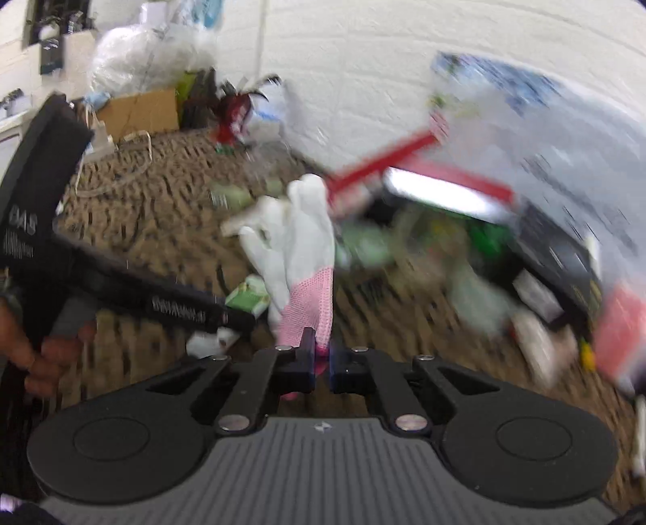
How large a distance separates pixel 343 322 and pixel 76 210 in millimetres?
434

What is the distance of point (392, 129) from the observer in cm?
41.1

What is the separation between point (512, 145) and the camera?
0.881 ft

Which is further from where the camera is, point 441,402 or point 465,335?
point 465,335

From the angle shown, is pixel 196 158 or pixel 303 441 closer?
pixel 303 441

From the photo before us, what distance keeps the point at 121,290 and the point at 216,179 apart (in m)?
0.375

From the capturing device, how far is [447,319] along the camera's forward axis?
24.7cm

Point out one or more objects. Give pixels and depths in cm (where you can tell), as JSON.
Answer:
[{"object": "white glove", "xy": [299, 250]}, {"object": "red feather toy", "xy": [234, 113], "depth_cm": 56.5}, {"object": "tube", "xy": [248, 299]}]

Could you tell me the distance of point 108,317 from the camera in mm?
205

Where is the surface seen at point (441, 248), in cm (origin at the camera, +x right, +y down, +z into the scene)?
(12.2, -1.9, 30.0)

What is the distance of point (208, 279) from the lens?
26.0 cm

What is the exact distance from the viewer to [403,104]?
0.380 meters

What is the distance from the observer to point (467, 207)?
0.246 meters

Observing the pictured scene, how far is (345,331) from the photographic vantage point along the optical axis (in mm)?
228

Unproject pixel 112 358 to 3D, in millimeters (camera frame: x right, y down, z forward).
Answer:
(-162, 70, 177)

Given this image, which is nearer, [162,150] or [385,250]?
[385,250]

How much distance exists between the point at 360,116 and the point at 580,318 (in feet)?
1.399

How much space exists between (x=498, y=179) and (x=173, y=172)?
1.662 feet
